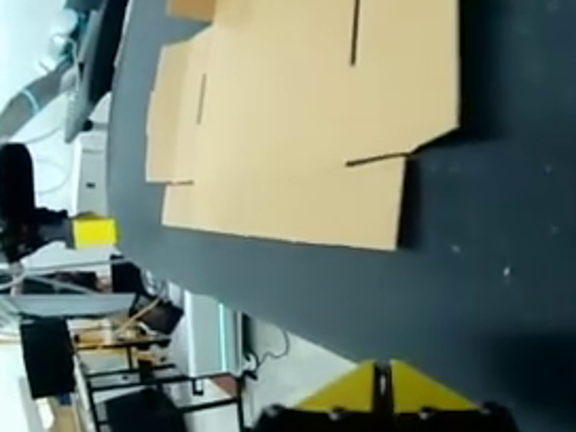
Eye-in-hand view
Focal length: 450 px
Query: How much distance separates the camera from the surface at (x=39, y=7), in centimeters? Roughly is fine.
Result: Looks like 264 cm.
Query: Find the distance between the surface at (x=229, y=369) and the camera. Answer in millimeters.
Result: 1750 mm from the camera.
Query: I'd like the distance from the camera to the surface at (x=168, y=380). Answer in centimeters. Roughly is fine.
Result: The depth is 179 cm.
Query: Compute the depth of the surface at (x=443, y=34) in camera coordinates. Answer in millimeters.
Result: It's about 157 mm away.
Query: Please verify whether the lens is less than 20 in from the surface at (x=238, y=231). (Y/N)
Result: Y.
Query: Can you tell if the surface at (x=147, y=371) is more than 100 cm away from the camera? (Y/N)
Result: Y.
